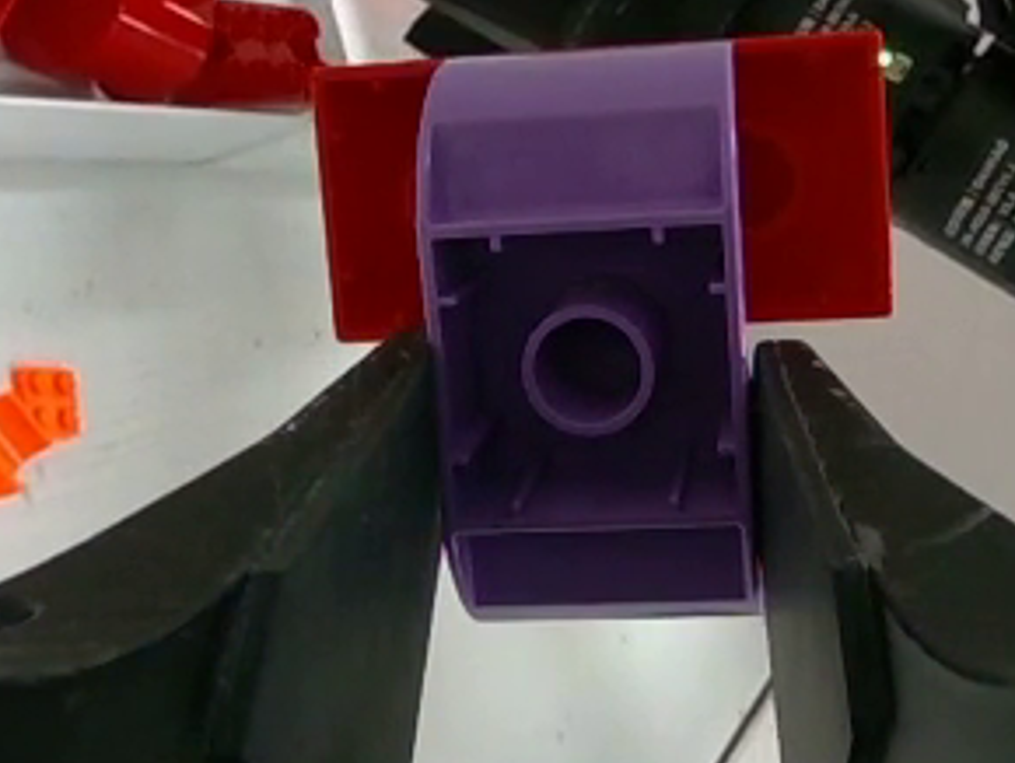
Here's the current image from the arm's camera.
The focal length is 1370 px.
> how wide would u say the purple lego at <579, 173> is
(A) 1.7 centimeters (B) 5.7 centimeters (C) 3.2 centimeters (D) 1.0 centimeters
(C) 3.2 centimeters
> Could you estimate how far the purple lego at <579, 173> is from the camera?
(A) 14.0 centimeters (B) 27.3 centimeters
(A) 14.0 centimeters
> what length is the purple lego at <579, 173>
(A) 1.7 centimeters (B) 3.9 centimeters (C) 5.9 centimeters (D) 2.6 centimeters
(C) 5.9 centimeters
